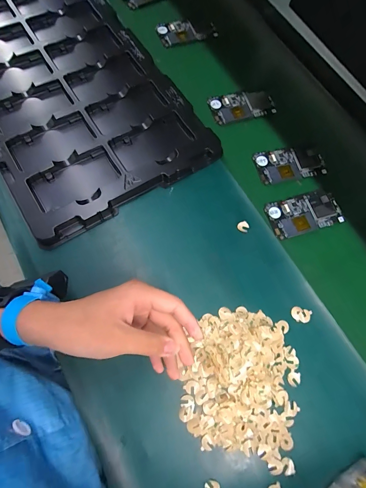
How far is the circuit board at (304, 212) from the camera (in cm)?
47.8
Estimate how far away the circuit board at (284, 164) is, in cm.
51.3
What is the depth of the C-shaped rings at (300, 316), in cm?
41.5
